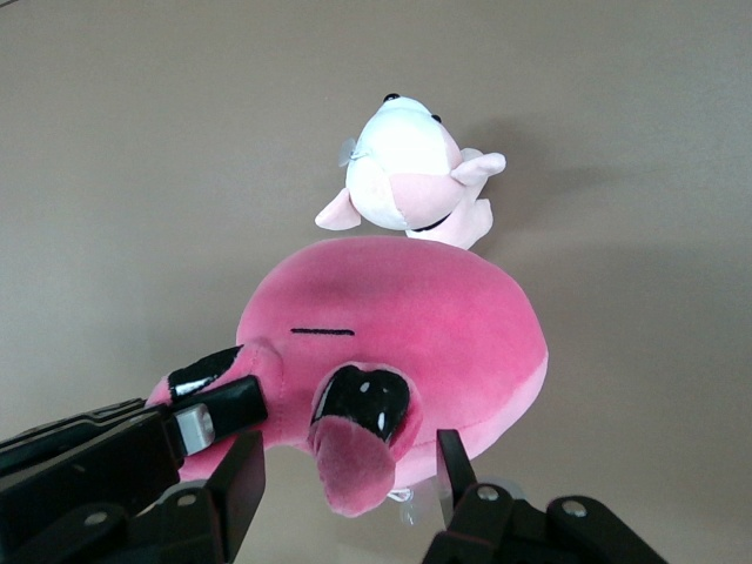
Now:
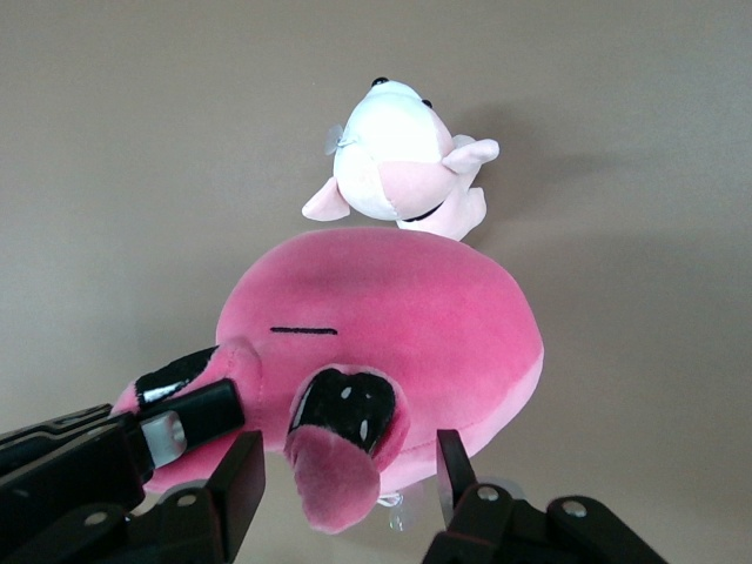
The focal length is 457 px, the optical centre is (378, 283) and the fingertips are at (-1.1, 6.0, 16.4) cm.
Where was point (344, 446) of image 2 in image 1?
[364, 435]
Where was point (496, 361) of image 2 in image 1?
[503, 363]
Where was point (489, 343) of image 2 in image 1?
[496, 346]
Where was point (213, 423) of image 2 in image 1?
[239, 416]
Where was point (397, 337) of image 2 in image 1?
[410, 339]
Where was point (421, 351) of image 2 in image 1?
[432, 352]
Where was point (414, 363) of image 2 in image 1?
[426, 363]
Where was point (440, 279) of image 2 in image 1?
[450, 285]
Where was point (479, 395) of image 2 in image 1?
[487, 394]
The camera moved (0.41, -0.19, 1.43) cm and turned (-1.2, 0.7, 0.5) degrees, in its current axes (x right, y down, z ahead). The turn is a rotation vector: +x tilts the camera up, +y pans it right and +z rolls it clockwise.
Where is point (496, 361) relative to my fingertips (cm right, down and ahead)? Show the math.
Match in image 1: (503, 363)
Lens distortion: small
Without the rotation = (503, 363) rotated by (1.2, -0.7, -0.5) degrees = (497, 352)
Shift in y = 352 - 361 = -9 px, too small to triangulate
Depth ~ 20.8 cm
Right of the camera = (x - centre x) * depth / focal length = (496 - 378) * 20.8 / 457 = 5.4 cm
Down from the camera = (y - centre y) * depth / focal length = (361 - 283) * 20.8 / 457 = 3.6 cm
Offset = (right, down, depth) - fingertips = (5.4, 3.6, 20.8) - (-1.1, 6.0, 16.4) = (6.5, -2.4, 4.4) cm
Between the fingers? no
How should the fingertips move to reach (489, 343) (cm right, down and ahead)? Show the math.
Match in image 1: (496, 346)
Lens distortion: small
Without the rotation = (496, 346) rotated by (1.2, -0.7, -0.5) degrees = (490, 335)
Shift in y = 335 - 343 = -8 px, too small to triangulate
Depth ~ 20.6 cm
Right of the camera = (x - centre x) * depth / focal length = (489 - 378) * 20.6 / 457 = 5.0 cm
Down from the camera = (y - centre y) * depth / focal length = (343 - 283) * 20.6 / 457 = 2.7 cm
Offset = (right, down, depth) - fingertips = (5.0, 2.7, 20.6) - (-1.1, 6.0, 16.4) = (6.1, -3.3, 4.2) cm
Between the fingers? no
